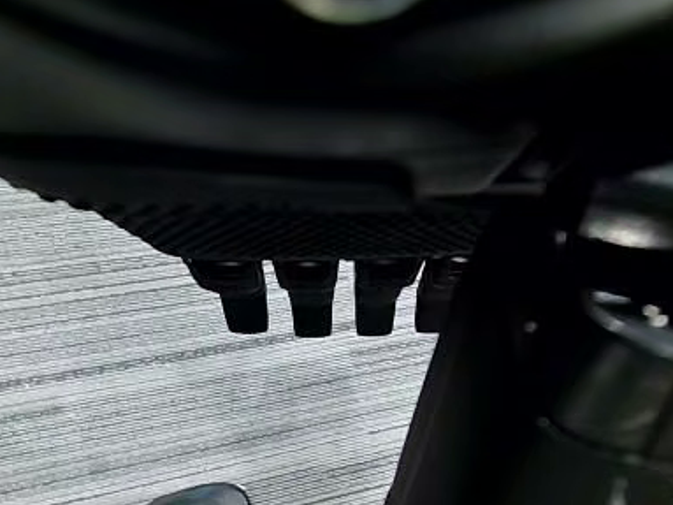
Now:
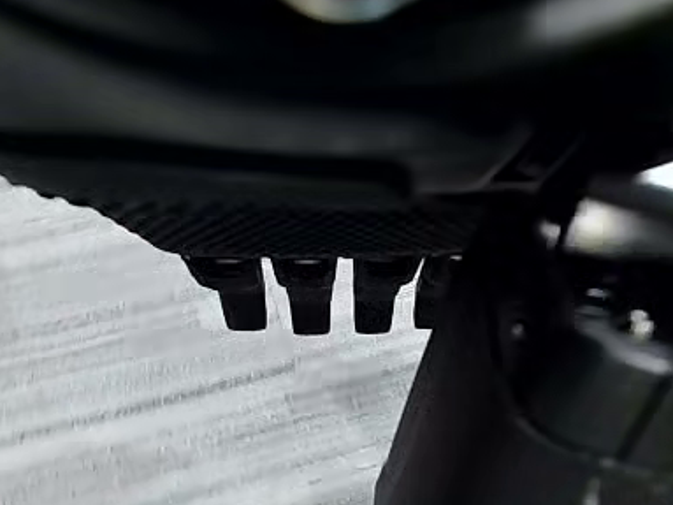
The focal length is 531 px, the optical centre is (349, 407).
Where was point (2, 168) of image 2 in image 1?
on the gripper
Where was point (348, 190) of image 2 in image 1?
on the gripper
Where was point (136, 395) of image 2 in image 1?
[211, 339]
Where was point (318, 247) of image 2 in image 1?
on the gripper
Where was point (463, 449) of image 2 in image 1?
on the gripper
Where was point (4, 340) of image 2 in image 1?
[86, 275]
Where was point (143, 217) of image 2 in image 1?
on the gripper
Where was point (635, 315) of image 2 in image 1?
on the gripper
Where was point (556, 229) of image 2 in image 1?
on the gripper
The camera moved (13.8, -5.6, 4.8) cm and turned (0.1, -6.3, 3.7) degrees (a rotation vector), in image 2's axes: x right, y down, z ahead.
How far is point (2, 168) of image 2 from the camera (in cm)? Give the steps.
In image 1: it moves with the camera, so can't triangulate
Depth by eye ≈ 6.1 cm
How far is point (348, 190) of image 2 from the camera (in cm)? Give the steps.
In image 1: it moves with the camera, so can't triangulate
Depth by eye ≈ 6.3 cm
